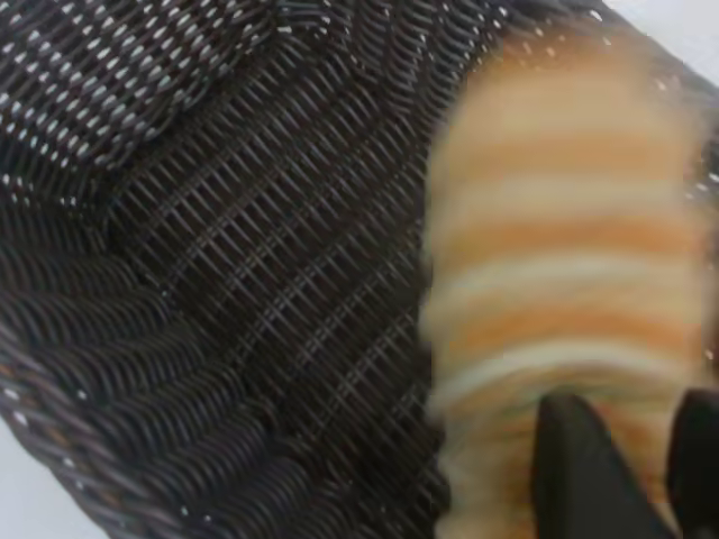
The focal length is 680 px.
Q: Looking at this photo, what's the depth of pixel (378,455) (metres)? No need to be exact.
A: 0.28 m.
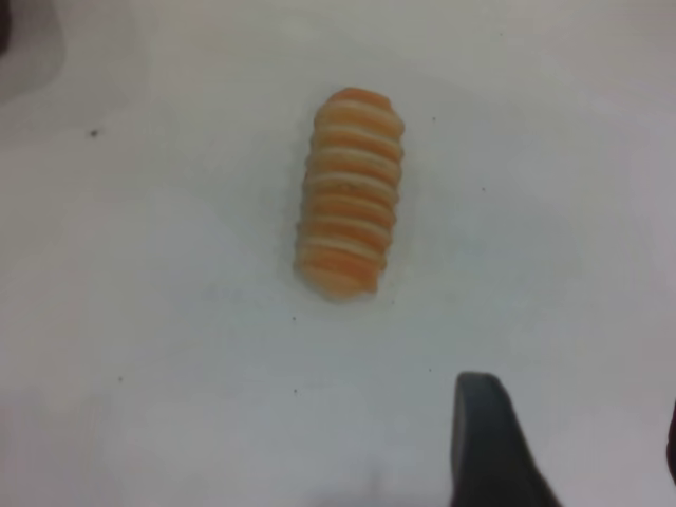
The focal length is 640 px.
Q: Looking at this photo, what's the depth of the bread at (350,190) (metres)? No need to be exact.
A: 0.40 m.
